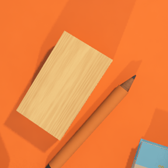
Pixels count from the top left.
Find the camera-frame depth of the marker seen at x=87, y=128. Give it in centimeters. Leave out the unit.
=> 25.5
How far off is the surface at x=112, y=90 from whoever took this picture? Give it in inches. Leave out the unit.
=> 10.4
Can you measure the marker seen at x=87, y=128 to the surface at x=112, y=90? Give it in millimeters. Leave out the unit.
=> 43
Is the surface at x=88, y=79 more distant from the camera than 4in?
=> yes
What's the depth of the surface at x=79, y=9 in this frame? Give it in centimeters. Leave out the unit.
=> 26.3
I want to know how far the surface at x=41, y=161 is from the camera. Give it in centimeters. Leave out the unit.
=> 27.2
